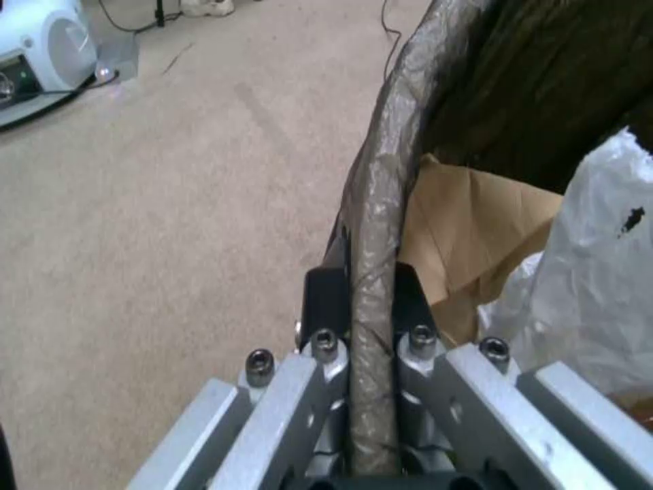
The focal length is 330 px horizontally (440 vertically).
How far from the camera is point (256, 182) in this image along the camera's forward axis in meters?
0.856

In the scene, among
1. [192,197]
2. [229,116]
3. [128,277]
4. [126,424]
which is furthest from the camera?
[229,116]

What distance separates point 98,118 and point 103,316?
67.1 centimetres

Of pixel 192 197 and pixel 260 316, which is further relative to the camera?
pixel 192 197

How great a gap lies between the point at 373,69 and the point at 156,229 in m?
0.779

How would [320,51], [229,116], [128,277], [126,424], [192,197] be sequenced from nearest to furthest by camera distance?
[126,424], [128,277], [192,197], [229,116], [320,51]

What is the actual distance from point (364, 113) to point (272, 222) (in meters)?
0.405

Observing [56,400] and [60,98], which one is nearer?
[56,400]

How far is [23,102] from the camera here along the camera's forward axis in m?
1.074

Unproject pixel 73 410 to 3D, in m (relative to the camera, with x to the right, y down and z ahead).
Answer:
(-0.431, 0.213, 0.565)

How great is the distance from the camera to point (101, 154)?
0.978m

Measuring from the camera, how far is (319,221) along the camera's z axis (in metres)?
0.760

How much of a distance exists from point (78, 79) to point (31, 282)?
0.697 m

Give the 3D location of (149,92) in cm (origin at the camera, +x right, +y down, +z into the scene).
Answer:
(-61.3, -40.1, 116.0)

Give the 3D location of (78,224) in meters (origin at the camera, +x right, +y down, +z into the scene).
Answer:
(-0.611, -0.037, 0.818)

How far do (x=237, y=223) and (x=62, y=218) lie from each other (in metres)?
0.462

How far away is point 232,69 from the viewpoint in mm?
1214

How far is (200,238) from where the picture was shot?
0.764m

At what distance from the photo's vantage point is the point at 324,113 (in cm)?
100.1

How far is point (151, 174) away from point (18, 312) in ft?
1.221

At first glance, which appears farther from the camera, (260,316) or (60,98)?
(60,98)

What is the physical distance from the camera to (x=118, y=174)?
918 millimetres

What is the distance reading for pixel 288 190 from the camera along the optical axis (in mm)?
829
